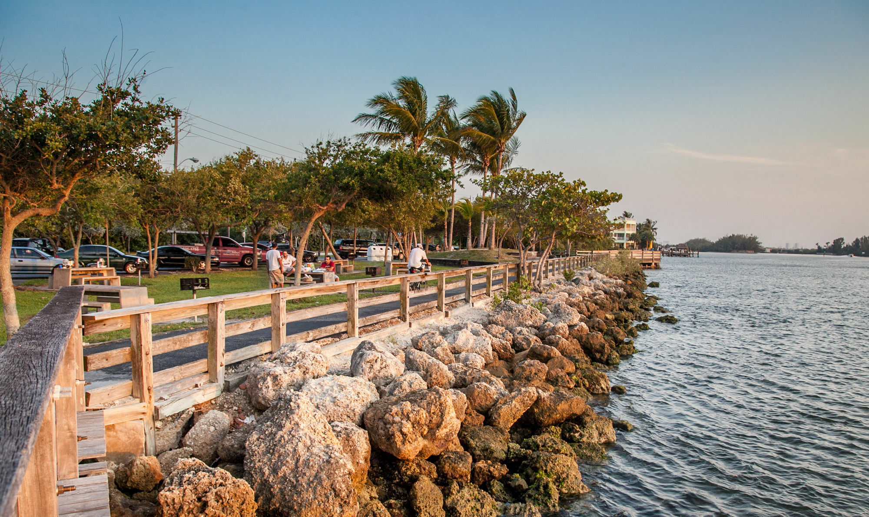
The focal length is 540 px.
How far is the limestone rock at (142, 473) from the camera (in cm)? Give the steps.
Opposite edges: (114, 474), (162, 474)
True size ~ 39.1 cm
Apparent size = 162 - 114 = 48 px
Depth = focal length * true size / apparent size = 540 * 39.1 / 48 = 439.9 cm
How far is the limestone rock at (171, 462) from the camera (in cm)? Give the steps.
Opposite edges: (161, 472), (191, 448)
True size ~ 34.9 cm
Apparent size = sqrt((191 - 161)**2 + (472 - 448)**2) = 38 px
Depth = focal length * true size / apparent size = 540 * 34.9 / 38 = 495.9 cm
